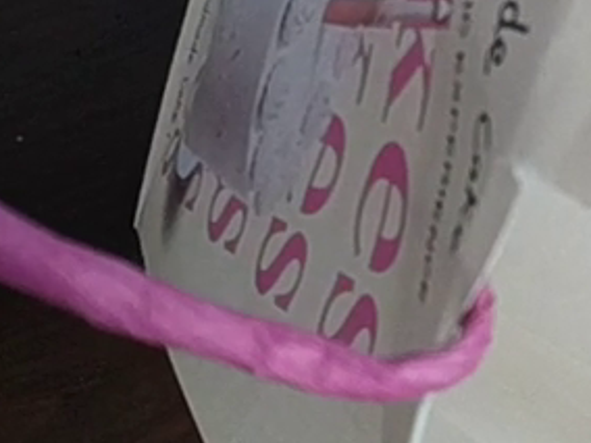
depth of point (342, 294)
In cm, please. About 12.0 centimetres.
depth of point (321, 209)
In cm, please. About 13.1 centimetres.
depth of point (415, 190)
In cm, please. About 10.4 centimetres.
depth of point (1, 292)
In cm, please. About 33.4 centimetres.
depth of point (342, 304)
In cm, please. About 11.9 centimetres.
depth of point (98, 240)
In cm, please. About 34.6 centimetres.
